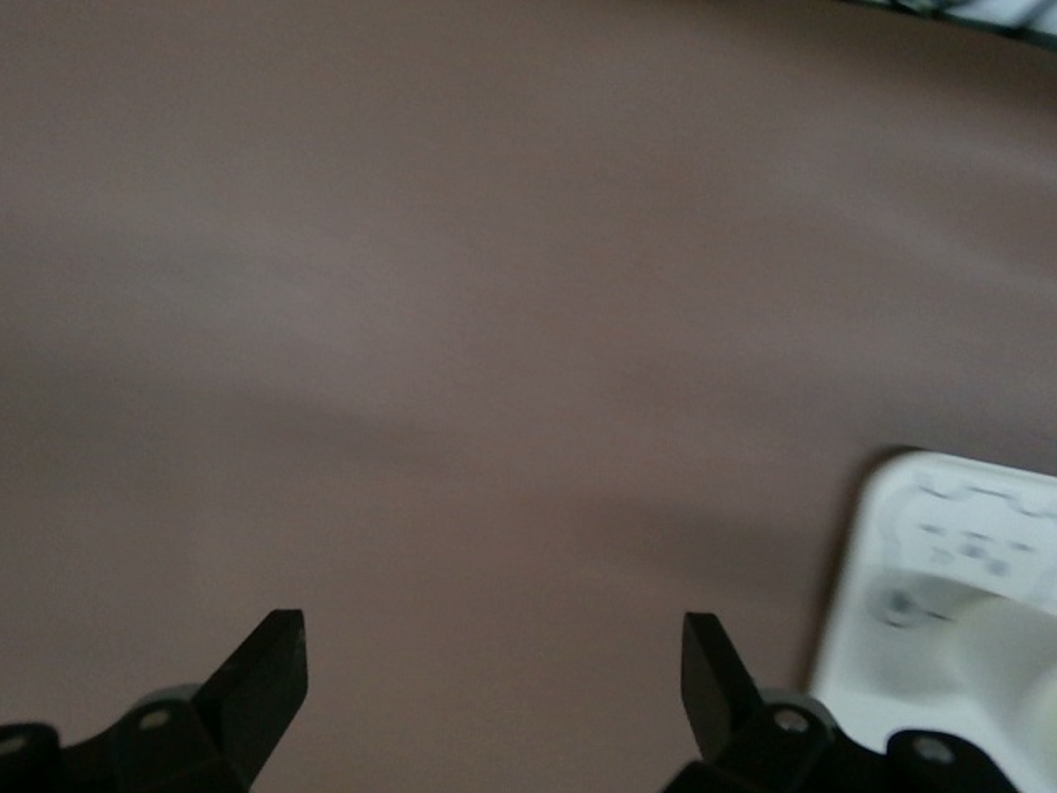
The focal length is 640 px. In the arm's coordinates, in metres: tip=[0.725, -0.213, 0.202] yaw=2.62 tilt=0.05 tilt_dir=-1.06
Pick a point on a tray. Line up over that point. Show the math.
Tray: pixel (948, 579)
Where the gripper would land: (533, 489)
Offset right in the image: about 0.234 m
Offset up in the image: about -0.054 m
Image right, in the arm's axes = (cos(yaw), sin(yaw)) = (cos(2.62), sin(2.62)) = (-0.867, 0.498)
Image up, in the arm's axes = (-sin(yaw), cos(yaw)) = (-0.498, -0.867)
Move = offset right * image right + offset up * image up = 0.234 * (-0.867, 0.498) + (-0.054) * (-0.498, -0.867) = (-0.176, 0.163) m
New position = tip + move = (0.725, -0.213) + (-0.176, 0.163) = (0.549, -0.050) m
Length of the move = sqrt((-0.176)^2 + 0.163^2) = 0.240 m
Lined up to begin with (within 0.02 m)? 0.240 >= 0.02, so no
